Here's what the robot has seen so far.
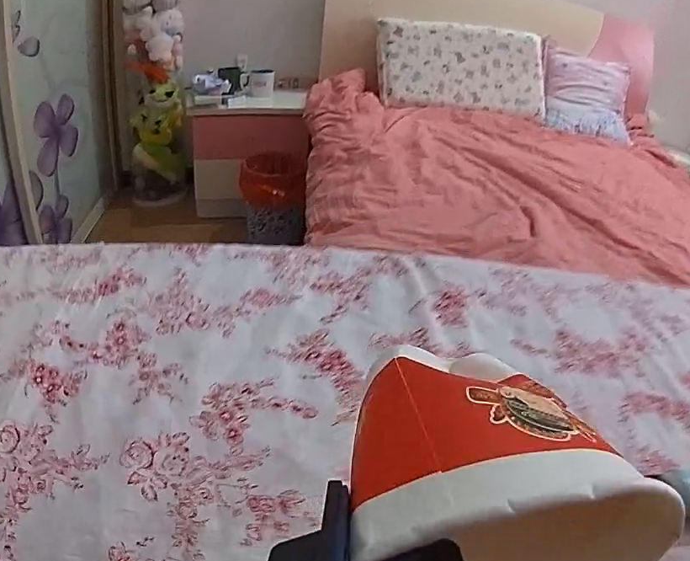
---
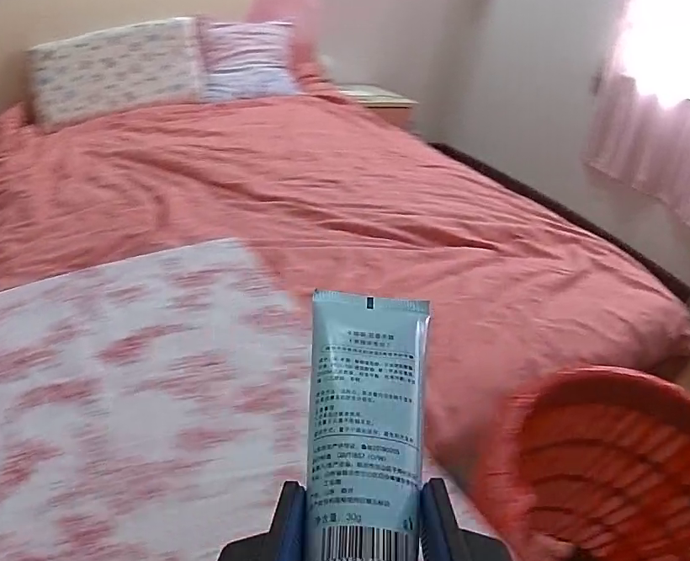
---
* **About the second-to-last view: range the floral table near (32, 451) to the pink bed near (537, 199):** 126 centimeters
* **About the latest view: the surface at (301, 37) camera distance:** 226 centimeters
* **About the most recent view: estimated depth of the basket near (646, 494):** 41 centimeters
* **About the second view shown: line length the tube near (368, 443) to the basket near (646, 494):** 44 centimeters
